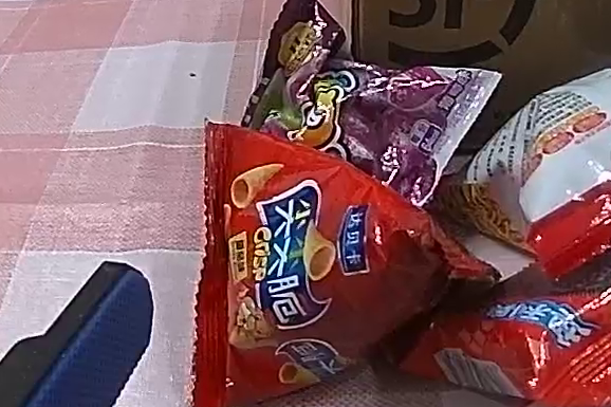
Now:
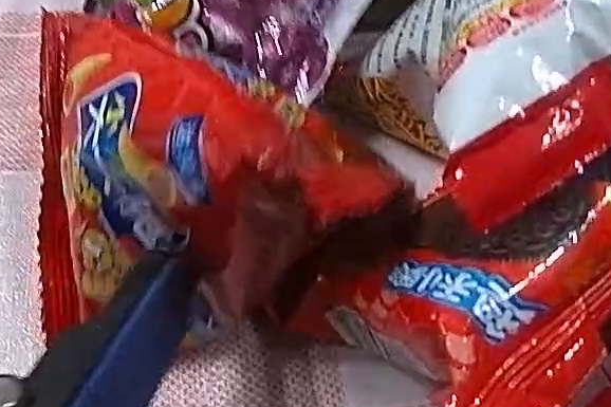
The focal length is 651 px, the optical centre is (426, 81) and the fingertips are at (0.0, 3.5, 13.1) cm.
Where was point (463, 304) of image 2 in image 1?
[541, 321]
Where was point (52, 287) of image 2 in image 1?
[204, 338]
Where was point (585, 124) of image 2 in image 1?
out of view
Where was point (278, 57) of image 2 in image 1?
[396, 174]
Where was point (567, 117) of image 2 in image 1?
out of view
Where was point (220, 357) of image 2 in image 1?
[340, 391]
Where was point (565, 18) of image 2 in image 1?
out of view
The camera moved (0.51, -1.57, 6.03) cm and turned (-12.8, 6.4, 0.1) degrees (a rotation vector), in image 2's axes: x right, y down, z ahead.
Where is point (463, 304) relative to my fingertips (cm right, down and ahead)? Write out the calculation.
Same point in image 1: (541, 321)
Lens distortion: too large to triangulate
Depth ≈ 12.2 cm
Right of the camera ≈ 0.7 cm
Down from the camera ≈ 4.4 cm
From the fingertips = (right, down, depth) − fingertips = (0.7, 4.4, 12.2) − (0.0, 3.5, 13.1) = (0.7, 0.9, -0.9) cm
Between the fingers? yes
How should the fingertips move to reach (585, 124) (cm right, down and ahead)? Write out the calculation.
Same point in image 1: out of view, so can't triangulate
Depth ≈ 14.2 cm
Right of the camera = (x − centre x) × depth / focal length = (585 − 426) × 14.2 / 651 = 3.5 cm
Down from the camera = (y − centre y) × depth / focal length = (124 − 81) × 14.2 / 651 = 0.9 cm
From the fingertips = (right, down, depth) − fingertips = (3.5, 0.9, 14.2) − (0.0, 3.5, 13.1) = (3.5, -2.6, 1.1) cm
Between the fingers? no
